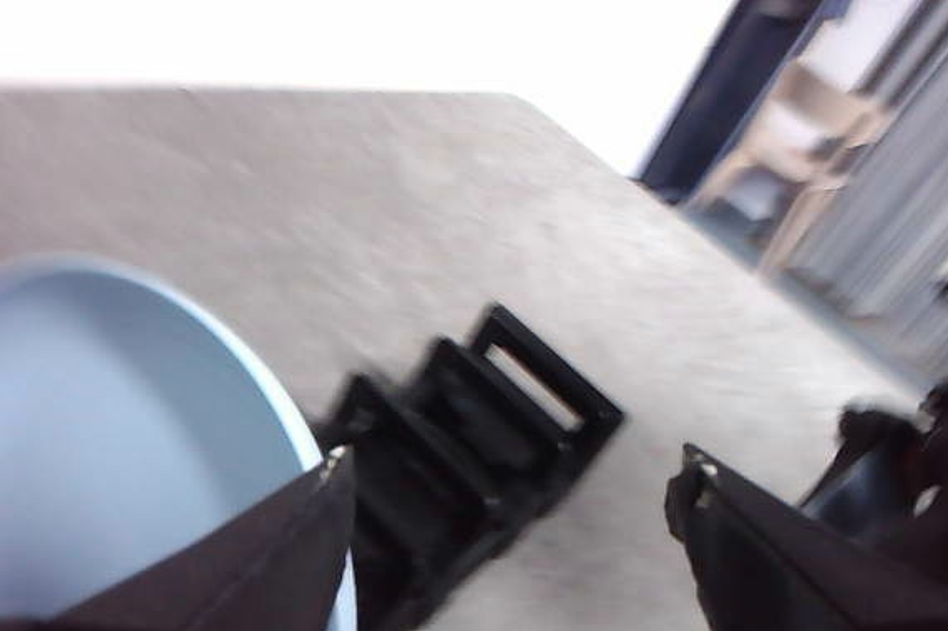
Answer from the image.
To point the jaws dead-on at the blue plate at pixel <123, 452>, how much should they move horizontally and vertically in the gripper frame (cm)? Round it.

left by 13 cm / down by 6 cm

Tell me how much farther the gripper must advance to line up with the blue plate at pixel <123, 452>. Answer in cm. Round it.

11 cm

